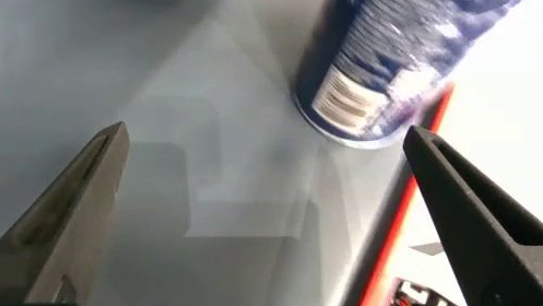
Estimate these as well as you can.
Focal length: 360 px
**Question:** Which object lies further away from the lens, the spot at [28, 35] or the spot at [375, 72]? Answer in JSON.
**Answer:** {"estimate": "spot at [28, 35]"}

**Question:** Ranking the spot at [164, 104] and the spot at [59, 216] by distance from the camera, which comes out farther? Answer in JSON.
**Answer:** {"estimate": "spot at [164, 104]"}

**Question:** What's the depth of the spot at [469, 246] in this frame? (Unit: mm) Answer in JSON.
**Answer:** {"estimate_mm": 94}

**Question:** What's the depth of the spot at [197, 43] in this frame? (Unit: mm) Answer in JSON.
**Answer:** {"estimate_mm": 190}

**Question:** Next, the distance between the spot at [164, 104] and the spot at [375, 72]. (Unit: mm) Answer in JSON.
**Answer:** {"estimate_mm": 98}

**Question:** Please report the distance between the lens and the spot at [249, 8]. (Unit: mm) Answer in JSON.
**Answer:** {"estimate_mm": 205}

